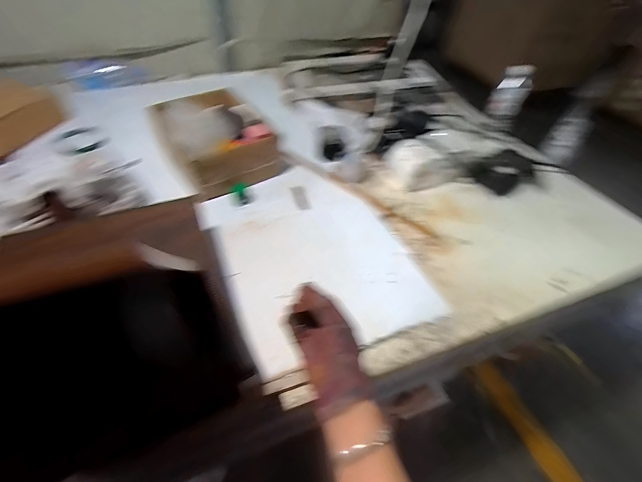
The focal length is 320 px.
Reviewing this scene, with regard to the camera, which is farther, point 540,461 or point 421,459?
point 421,459

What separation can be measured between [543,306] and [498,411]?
0.968m

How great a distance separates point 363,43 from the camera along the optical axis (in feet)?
4.887

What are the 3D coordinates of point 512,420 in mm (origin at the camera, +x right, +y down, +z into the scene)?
(778, 732, 1325)

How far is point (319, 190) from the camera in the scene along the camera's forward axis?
35.37 inches

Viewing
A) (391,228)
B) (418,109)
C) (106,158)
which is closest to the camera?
(391,228)

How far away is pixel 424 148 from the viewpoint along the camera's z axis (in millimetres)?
895

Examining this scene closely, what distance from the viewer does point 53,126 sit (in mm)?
1043

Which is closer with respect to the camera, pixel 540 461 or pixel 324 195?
pixel 324 195

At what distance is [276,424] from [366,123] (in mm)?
952

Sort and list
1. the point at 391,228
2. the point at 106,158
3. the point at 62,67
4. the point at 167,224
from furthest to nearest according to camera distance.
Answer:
the point at 62,67 → the point at 106,158 → the point at 391,228 → the point at 167,224

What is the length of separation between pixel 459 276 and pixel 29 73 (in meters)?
1.894

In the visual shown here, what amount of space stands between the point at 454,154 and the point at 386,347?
596mm

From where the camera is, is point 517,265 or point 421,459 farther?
point 421,459

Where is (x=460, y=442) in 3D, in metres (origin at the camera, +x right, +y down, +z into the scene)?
(0.604, 0.871, 1.405)

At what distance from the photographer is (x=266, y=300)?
71.3cm

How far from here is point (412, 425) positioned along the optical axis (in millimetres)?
1519

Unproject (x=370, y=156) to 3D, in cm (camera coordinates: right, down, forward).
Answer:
(14.2, -24.4, 93.3)

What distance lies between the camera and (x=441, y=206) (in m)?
0.895

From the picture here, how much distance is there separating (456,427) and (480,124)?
1292 millimetres

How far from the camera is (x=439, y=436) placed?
57.60 inches

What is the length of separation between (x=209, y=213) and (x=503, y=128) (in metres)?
1.068

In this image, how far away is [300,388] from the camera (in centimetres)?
53.0
